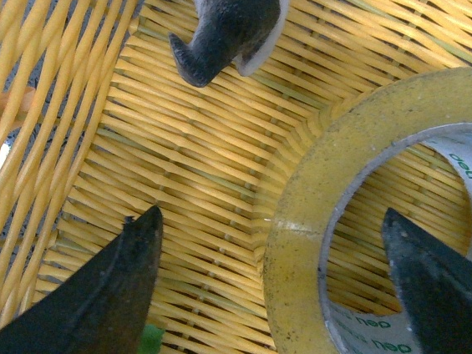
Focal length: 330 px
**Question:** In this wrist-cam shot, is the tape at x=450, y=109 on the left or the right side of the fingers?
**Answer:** Right

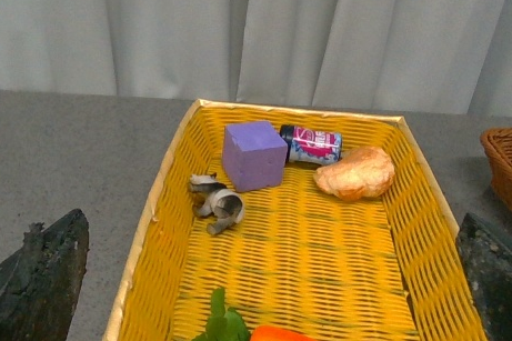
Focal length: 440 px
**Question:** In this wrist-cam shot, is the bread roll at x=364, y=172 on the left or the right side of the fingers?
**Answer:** Right

